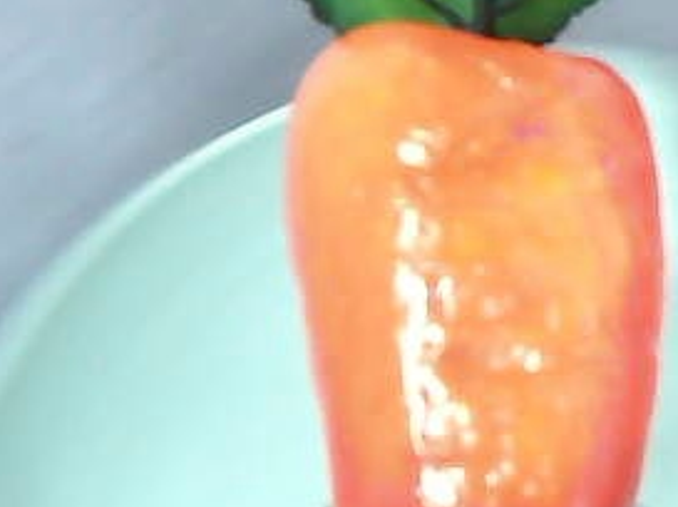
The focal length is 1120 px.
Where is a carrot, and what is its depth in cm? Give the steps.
Pixel: (473, 185)
Edges: (334, 472), (643, 441)
Size in pixels = √((643 - 334)² + (472 - 441)²) = 311 px
Physical size ≈ 2.9 cm
Distance = focal length × physical size / size in pixels = 1120 × 2.9 / 311 = 10.4 cm
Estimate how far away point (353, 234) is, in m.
0.103
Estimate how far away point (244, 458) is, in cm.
22.1
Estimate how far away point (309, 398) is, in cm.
22.4
